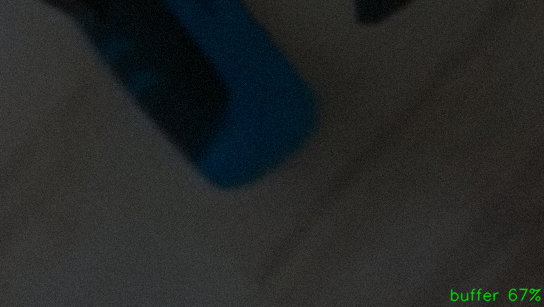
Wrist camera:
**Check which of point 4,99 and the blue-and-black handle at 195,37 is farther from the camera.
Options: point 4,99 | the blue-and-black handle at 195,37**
point 4,99

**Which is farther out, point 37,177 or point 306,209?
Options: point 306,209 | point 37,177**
point 37,177

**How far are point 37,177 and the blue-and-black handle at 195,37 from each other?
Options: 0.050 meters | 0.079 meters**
0.079 meters

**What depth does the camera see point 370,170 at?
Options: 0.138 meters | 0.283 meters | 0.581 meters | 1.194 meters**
0.138 meters

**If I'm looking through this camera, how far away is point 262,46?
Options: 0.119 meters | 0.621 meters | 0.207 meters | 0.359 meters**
0.119 meters

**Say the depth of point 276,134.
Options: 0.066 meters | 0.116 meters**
0.116 meters

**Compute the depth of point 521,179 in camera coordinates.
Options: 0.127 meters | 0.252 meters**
0.127 meters

